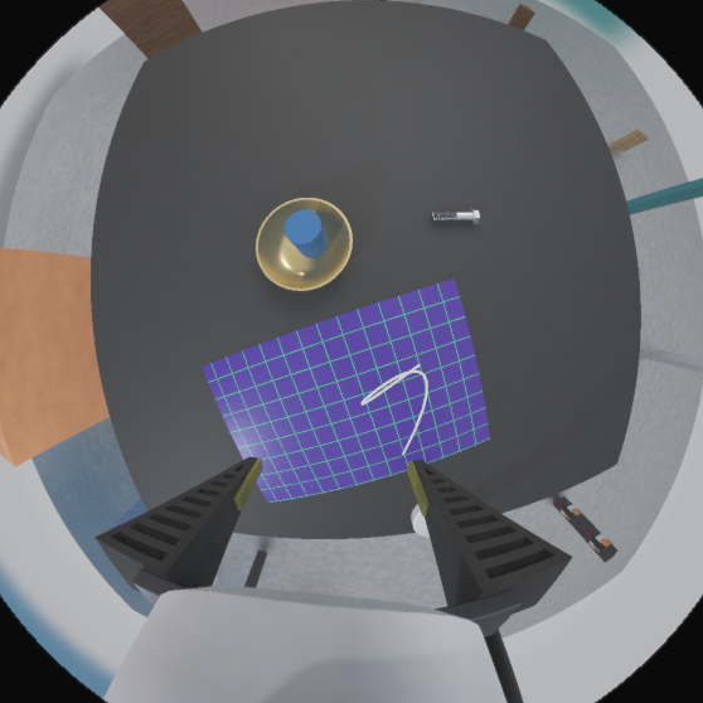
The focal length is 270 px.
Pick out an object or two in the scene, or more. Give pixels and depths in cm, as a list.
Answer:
- cylinder (306, 233): 24.3 cm
- bolt (457, 216): 29.4 cm
- bowl (290, 260): 31.7 cm

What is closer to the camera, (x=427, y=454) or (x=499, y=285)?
(x=499, y=285)

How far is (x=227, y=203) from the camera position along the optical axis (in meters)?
0.308

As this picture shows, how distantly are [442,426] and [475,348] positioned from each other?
11.8cm

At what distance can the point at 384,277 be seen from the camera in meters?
0.323

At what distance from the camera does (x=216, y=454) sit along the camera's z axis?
0.364 metres

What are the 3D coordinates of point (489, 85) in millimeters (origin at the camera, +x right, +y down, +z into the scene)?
(252, -488, 260)

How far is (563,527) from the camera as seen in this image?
1.347 m

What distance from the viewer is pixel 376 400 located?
1.132ft

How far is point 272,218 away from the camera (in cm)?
28.8

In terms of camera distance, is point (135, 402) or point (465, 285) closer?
point (465, 285)

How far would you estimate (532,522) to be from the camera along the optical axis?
4.327 feet

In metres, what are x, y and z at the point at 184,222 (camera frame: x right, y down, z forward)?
(-0.250, -0.193, 0.311)

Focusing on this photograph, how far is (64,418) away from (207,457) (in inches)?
26.61

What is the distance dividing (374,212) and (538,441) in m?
0.442

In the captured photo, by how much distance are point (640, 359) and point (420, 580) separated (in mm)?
2326

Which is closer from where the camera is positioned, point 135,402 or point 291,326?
point 291,326

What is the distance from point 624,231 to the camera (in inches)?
11.55
